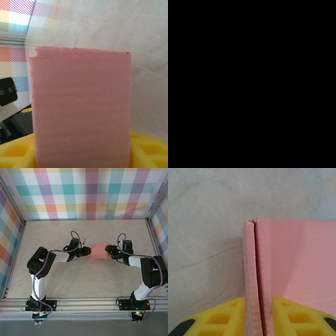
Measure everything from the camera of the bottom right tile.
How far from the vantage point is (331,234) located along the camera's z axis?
13.8cm

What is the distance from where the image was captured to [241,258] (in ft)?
0.439

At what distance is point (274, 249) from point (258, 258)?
0.051 feet

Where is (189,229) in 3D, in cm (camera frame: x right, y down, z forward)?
(-4.8, -1.7, 10.7)

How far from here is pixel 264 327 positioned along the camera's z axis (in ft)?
0.302

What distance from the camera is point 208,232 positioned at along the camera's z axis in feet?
0.383

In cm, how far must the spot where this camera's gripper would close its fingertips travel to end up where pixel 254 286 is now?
1.2

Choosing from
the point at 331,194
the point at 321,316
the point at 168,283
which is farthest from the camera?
the point at 331,194

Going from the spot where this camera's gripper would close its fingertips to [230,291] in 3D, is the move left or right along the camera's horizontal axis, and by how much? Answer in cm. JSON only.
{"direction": "left", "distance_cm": 2.3}

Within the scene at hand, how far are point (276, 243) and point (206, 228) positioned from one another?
6.0 centimetres

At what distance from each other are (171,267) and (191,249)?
19 millimetres

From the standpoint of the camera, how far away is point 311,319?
64mm

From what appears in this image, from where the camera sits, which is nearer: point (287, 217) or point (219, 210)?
point (219, 210)

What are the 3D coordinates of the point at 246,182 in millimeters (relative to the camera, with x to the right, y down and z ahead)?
(-6, -80, 158)

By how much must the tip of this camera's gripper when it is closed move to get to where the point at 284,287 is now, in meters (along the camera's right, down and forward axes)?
(0.021, -0.008, 0.013)

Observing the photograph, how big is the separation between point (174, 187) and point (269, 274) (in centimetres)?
9.7

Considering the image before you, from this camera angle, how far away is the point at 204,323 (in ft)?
0.204

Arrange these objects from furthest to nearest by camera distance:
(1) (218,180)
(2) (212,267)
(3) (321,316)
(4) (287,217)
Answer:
(4) (287,217)
(1) (218,180)
(2) (212,267)
(3) (321,316)

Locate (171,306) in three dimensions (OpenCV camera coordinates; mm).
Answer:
(-52, 35, 91)

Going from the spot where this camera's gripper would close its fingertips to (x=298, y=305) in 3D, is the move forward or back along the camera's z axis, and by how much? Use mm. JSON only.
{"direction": "back", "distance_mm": 18}

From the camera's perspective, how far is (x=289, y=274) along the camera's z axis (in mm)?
109

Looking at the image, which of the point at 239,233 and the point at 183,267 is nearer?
the point at 183,267

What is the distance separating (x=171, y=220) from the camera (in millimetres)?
100

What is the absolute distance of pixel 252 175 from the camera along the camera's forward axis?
168mm

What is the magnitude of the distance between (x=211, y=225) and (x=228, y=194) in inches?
1.59

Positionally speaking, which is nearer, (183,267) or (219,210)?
(183,267)

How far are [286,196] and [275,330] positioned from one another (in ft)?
0.622
